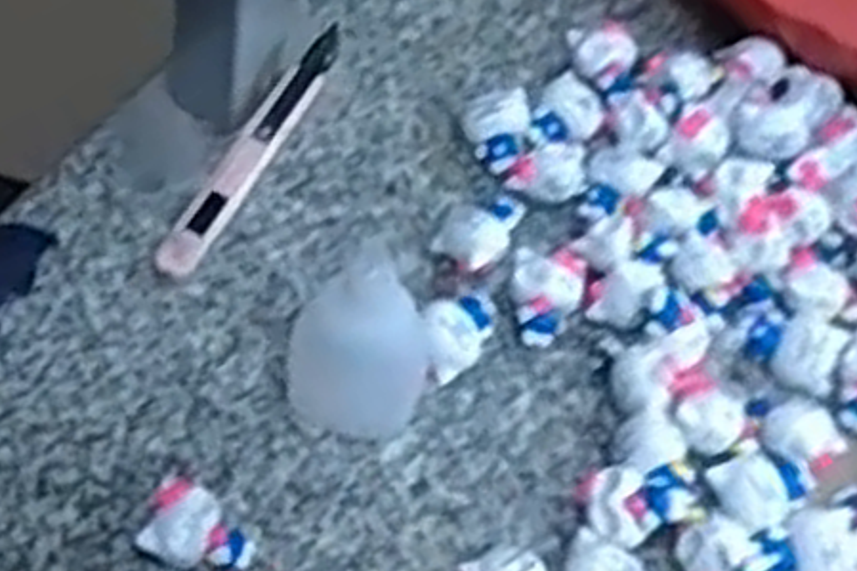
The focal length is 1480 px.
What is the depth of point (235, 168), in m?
0.572
